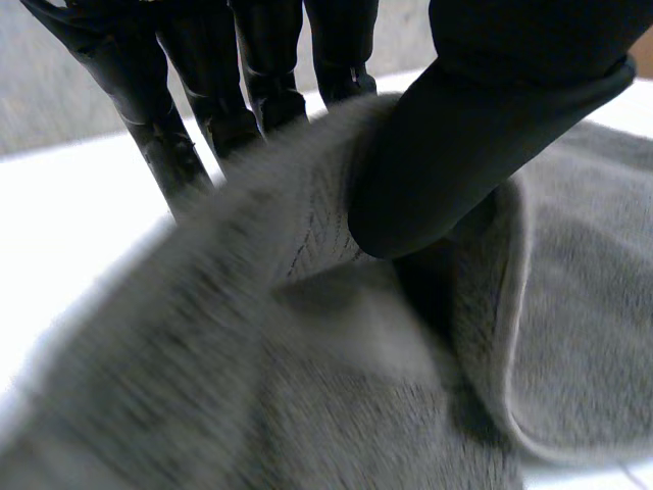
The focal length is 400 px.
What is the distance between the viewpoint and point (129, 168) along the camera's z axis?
0.540 metres

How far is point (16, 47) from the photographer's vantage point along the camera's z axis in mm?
531

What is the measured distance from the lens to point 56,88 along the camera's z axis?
1.873ft

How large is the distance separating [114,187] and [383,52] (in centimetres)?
58.7

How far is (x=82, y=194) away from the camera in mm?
500

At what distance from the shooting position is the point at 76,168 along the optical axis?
0.547 m

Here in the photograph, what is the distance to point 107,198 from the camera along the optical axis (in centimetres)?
49.1

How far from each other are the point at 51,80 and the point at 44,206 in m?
0.211

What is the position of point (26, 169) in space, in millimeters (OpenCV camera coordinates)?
(-416, -108, 547)

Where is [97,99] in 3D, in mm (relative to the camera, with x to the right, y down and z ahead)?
(-349, -226, 603)

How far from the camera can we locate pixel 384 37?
0.798m

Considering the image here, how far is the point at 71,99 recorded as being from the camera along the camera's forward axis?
0.587m

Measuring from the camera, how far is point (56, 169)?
0.546m

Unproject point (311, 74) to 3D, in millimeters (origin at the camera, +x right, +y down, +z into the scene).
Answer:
(-30, -333, 761)
